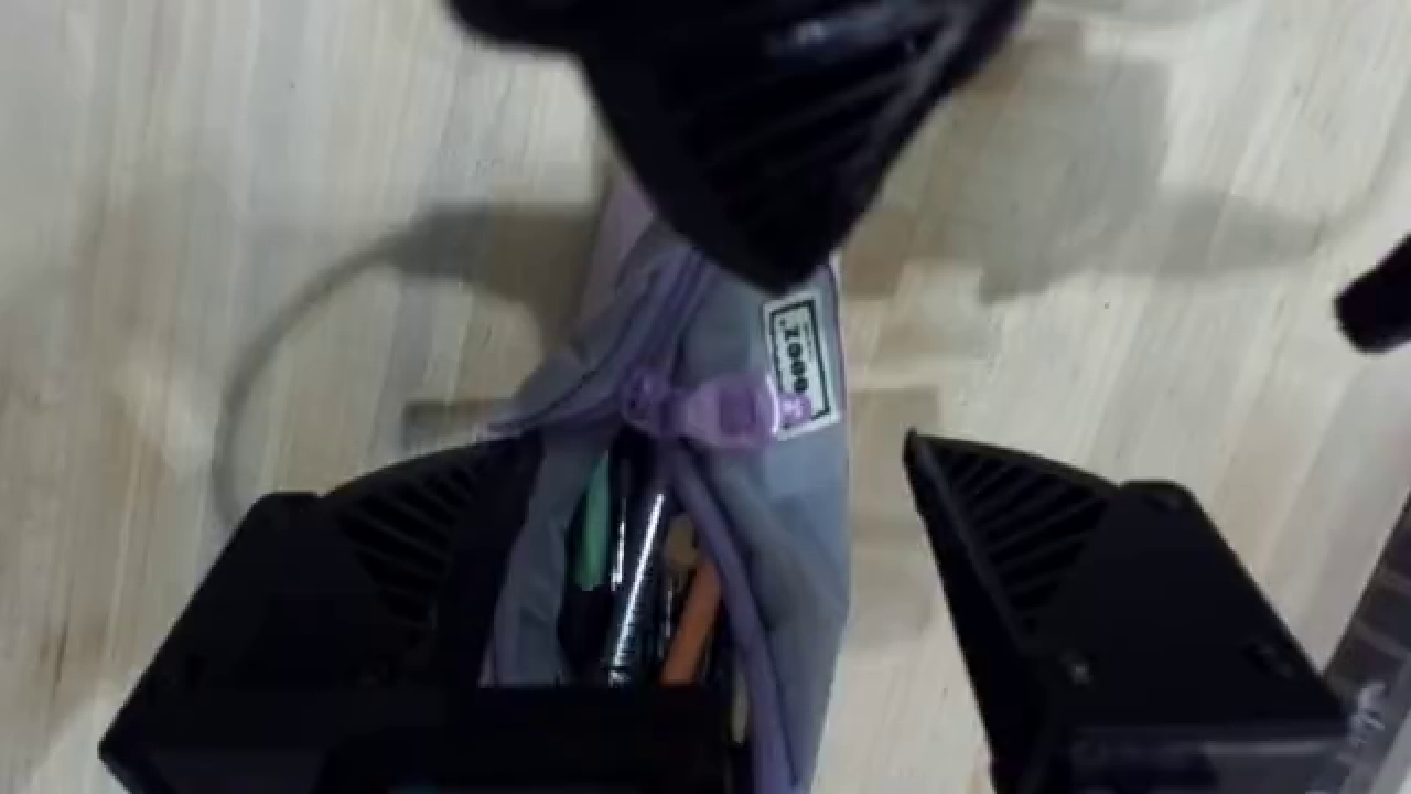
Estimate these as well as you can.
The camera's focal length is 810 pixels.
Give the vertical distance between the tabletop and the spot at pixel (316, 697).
~17.8 centimetres.
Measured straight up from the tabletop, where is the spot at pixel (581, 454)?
~5.1 centimetres.
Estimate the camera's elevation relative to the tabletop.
~27.1 centimetres.
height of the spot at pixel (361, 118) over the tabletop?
~0.0 centimetres.
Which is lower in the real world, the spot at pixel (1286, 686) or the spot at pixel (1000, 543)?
The spot at pixel (1000, 543).
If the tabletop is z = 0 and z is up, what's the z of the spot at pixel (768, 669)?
~7.0 centimetres.
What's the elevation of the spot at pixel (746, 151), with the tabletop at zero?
~19.9 centimetres.
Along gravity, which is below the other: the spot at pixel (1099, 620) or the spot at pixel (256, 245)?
The spot at pixel (256, 245).
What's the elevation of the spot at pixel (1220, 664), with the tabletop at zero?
~18.4 centimetres.
